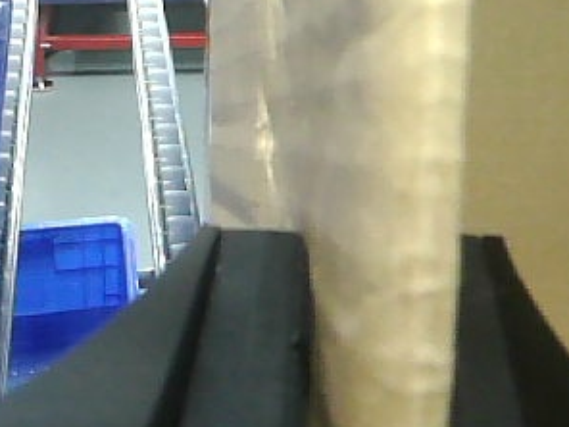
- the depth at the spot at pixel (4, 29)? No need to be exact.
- around 30 inches
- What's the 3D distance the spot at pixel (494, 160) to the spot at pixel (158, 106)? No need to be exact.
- around 21 inches
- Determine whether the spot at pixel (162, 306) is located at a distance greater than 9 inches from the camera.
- no
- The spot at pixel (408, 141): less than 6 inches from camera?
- yes
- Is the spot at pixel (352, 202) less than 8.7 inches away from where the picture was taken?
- yes
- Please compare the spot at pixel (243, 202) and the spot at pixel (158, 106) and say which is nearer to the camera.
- the spot at pixel (243, 202)
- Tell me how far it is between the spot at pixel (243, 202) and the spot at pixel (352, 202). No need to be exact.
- around 3 inches
